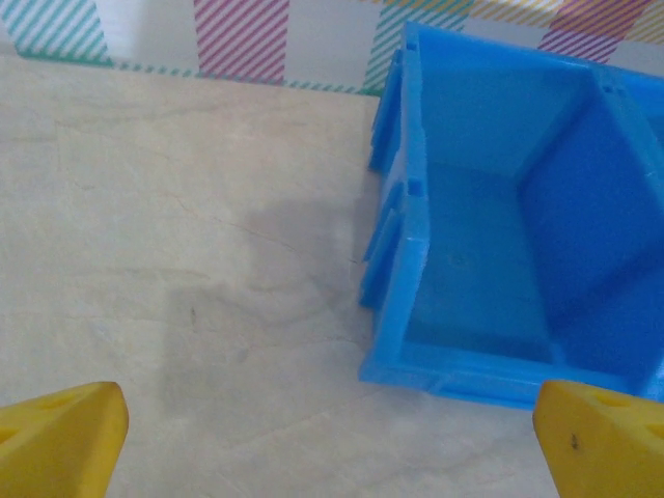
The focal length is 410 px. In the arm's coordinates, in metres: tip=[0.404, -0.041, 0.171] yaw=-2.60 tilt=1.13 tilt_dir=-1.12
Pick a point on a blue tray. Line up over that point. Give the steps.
Blue tray: at (515, 274)
Where the gripper would land: (277, 494)
Gap right in the image: about 0.173 m
Gap up in the image: about 0.147 m
Image right, in the arm's axes = (cos(yaw), sin(yaw)) = (cos(-2.60), sin(-2.60)) = (-0.857, -0.516)
Image up, in the arm's axes = (-sin(yaw), cos(yaw)) = (0.516, -0.857)
Move = gap right * image right + gap up * image up = 0.173 * (-0.857, -0.516) + 0.147 * (0.516, -0.857) = (-0.072, -0.215) m
New position = tip + move = (0.404, -0.041) + (-0.072, -0.215) = (0.332, -0.256) m
Distance to move = sqrt((-0.072)^2 + (-0.215)^2) = 0.227 m
Lined up before moving (within 0.02 m)? 0.227 >= 0.02, so no
